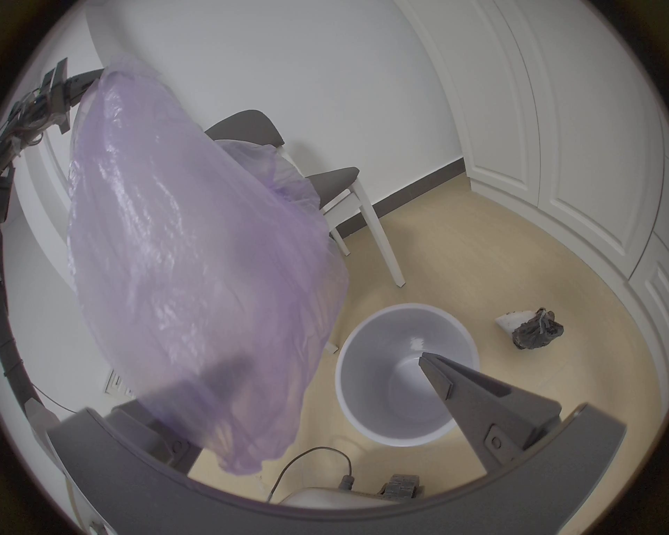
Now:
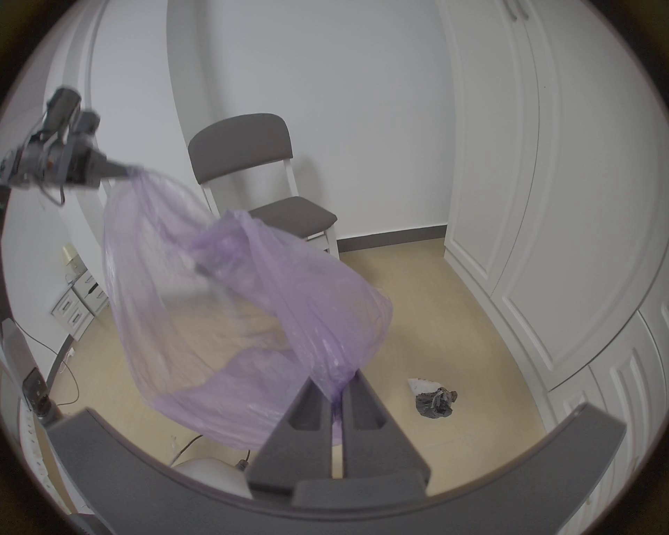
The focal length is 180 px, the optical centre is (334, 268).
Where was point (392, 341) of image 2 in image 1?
[461, 287]
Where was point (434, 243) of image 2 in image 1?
[457, 181]
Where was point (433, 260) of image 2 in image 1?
[462, 197]
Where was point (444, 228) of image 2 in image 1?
[461, 161]
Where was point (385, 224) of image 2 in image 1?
[400, 179]
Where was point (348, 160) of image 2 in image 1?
[339, 129]
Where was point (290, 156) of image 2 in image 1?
[281, 142]
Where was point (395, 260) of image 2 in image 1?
[425, 210]
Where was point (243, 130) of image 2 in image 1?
[226, 135]
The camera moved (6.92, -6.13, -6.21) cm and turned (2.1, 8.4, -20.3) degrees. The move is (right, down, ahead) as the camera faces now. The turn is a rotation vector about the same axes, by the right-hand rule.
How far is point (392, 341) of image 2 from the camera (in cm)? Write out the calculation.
Match in image 1: (461, 287)
Lens distortion: too large to triangulate
Depth: about 61.0 cm
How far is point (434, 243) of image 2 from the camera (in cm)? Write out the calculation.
Match in image 1: (457, 181)
Lens distortion: too large to triangulate
Depth: about 104.5 cm
